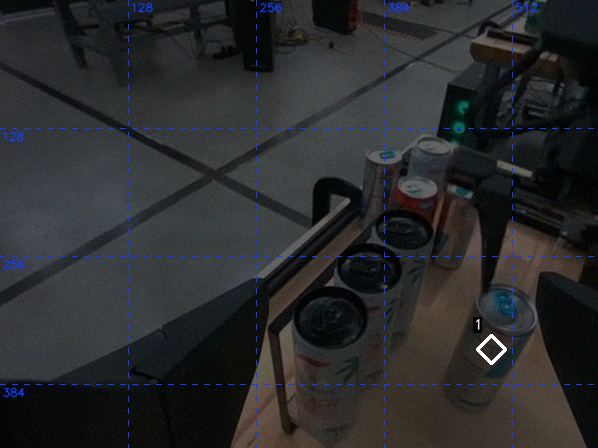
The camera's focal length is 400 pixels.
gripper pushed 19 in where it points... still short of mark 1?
Nope

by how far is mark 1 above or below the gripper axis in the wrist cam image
6.3 in down

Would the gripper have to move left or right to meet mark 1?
Right

